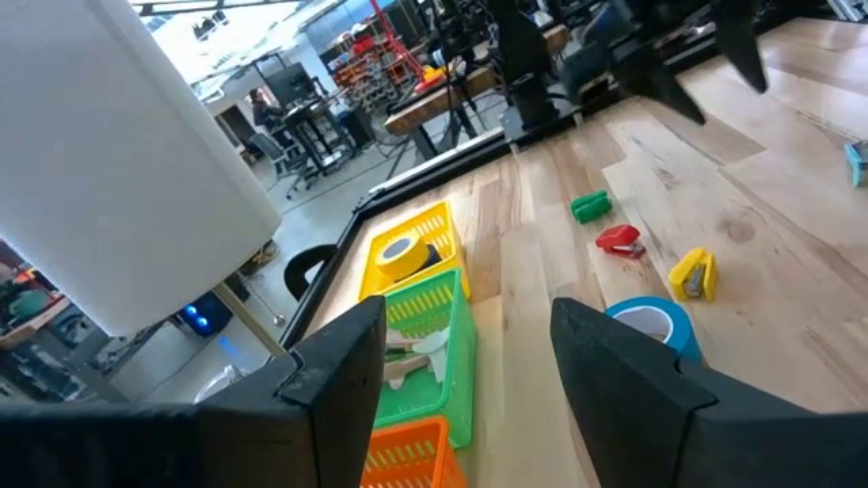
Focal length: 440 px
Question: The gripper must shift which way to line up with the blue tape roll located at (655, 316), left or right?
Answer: Right

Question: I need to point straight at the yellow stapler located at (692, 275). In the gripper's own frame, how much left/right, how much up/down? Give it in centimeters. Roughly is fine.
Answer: Right: 17 cm and down: 7 cm

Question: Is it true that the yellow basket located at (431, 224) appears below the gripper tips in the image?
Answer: No

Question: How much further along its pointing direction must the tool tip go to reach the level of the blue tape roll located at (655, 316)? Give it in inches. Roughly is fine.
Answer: 6 in

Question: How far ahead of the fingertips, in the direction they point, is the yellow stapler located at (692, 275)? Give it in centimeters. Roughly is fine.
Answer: 18 cm

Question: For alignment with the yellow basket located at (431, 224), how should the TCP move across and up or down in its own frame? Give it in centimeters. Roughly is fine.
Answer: Left: 2 cm and down: 10 cm

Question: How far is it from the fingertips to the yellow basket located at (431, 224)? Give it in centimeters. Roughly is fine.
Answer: 44 cm

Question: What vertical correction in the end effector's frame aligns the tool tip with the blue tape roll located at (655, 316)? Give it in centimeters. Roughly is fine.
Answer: Down: 8 cm

